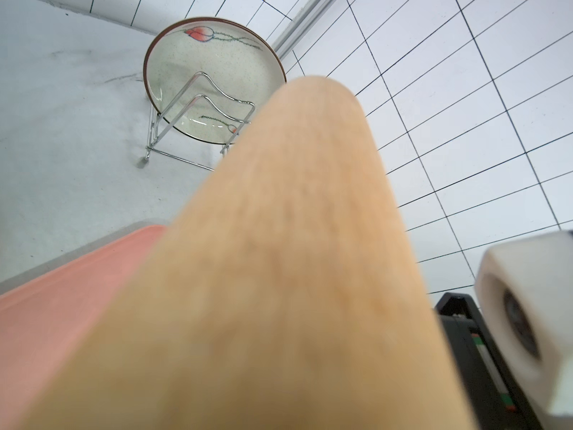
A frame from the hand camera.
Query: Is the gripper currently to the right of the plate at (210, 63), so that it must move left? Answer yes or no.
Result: yes
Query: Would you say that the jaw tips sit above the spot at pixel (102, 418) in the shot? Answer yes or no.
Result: yes
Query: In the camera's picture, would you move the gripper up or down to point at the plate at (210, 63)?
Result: up
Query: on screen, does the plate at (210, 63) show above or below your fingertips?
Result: above
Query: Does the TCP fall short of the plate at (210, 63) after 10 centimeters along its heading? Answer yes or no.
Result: yes
